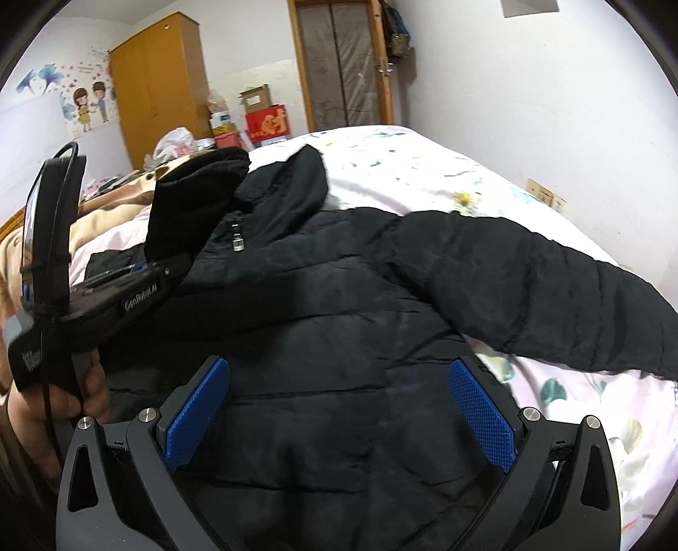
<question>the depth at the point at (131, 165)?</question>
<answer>67.8 inches</answer>
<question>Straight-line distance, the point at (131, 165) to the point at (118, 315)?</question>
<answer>107.9 inches</answer>
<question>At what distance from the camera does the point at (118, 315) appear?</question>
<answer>3.9 inches</answer>
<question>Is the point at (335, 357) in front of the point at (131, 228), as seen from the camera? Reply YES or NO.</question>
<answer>YES</answer>
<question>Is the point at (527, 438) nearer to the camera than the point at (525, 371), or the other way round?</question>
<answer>the point at (527, 438)</answer>
